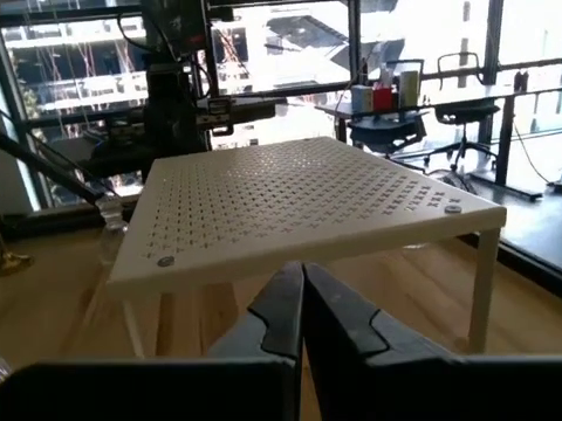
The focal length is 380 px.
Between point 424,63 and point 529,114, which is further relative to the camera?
point 529,114

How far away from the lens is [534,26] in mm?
3850

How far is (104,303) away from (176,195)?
0.244 m

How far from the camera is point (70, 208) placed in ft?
2.554

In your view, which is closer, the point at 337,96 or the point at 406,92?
the point at 406,92

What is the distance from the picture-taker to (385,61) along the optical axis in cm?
357.0

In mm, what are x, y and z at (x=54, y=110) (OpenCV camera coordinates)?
(-1863, -822, 3031)

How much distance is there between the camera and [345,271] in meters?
0.471

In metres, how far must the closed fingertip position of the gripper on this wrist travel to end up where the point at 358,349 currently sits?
0.050

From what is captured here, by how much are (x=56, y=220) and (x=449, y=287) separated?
28.03 inches

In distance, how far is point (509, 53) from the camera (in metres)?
3.893

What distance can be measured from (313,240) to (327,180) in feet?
0.358

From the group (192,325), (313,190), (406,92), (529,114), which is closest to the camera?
(313,190)

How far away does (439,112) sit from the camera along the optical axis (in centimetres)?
282.3

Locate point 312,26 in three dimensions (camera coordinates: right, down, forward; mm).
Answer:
(269, -1619, 3318)

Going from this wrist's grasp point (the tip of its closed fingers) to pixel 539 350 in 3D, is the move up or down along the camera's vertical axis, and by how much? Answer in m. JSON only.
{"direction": "down", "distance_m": 0.100}

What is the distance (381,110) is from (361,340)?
8.723ft

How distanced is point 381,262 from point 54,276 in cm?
47.1

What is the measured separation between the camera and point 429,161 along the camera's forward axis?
3550 millimetres

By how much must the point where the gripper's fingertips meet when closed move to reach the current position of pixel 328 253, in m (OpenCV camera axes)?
(0.019, 0.006, 0.104)

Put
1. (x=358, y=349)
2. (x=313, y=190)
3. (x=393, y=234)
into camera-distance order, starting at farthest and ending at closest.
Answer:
(x=313, y=190), (x=393, y=234), (x=358, y=349)

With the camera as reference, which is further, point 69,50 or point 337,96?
point 337,96

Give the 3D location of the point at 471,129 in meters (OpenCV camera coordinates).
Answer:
(1.828, -0.784, 3.684)

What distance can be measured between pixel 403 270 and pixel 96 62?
10.712 ft

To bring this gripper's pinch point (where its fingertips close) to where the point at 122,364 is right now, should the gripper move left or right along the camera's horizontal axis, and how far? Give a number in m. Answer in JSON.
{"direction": "left", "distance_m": 0.022}

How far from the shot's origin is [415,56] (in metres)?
3.624

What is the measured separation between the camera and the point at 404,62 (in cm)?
353.1
